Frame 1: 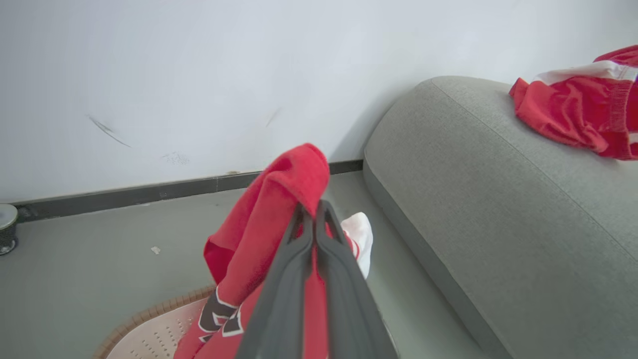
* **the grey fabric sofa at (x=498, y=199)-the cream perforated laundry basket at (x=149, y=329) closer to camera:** cream perforated laundry basket
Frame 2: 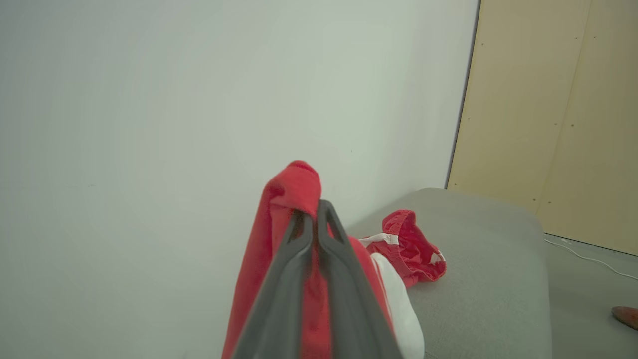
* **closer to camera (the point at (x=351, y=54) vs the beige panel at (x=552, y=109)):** point at (x=351, y=54)
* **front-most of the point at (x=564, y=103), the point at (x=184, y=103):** point at (x=184, y=103)
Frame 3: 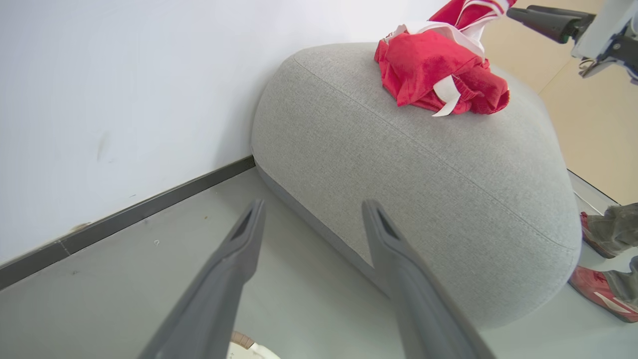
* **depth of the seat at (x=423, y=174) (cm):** 32.4
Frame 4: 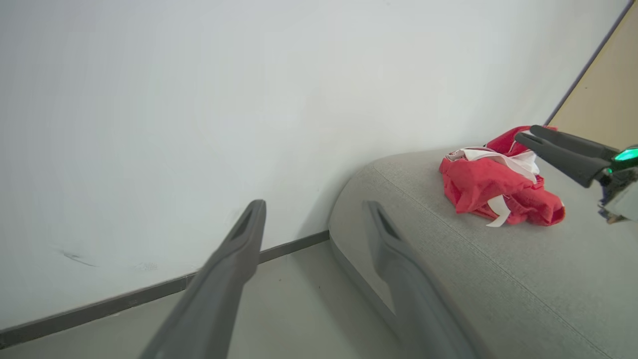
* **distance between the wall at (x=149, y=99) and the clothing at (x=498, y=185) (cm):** 51.8
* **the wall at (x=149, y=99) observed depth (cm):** 29.8
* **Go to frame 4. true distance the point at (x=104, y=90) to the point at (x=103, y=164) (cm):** 10.2
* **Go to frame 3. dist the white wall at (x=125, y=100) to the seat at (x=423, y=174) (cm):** 40.6
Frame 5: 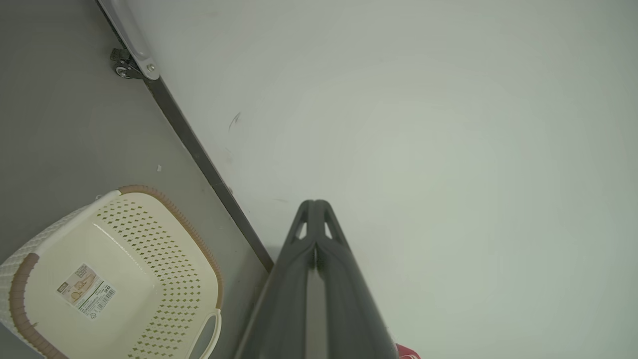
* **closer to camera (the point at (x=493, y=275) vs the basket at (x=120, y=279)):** basket at (x=120, y=279)
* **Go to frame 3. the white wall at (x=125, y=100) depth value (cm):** 30.9
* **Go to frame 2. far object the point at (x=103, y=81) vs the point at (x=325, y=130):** point at (x=325, y=130)
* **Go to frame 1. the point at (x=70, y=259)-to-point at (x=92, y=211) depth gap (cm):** 6.0
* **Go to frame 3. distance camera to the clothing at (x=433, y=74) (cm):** 31.4
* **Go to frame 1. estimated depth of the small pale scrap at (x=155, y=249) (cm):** 41.3
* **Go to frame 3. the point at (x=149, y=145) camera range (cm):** 38.0
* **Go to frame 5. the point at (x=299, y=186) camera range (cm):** 68.9
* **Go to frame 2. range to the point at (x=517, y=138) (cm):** 156.2
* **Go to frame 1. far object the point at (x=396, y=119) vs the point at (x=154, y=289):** point at (x=396, y=119)
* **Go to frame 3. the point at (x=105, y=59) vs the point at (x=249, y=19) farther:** point at (x=249, y=19)
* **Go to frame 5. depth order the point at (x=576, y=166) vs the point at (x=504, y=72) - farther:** point at (x=576, y=166)
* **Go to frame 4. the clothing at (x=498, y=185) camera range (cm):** 38.1
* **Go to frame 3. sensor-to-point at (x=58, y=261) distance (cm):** 35.2
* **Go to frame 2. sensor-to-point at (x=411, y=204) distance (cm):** 105.3
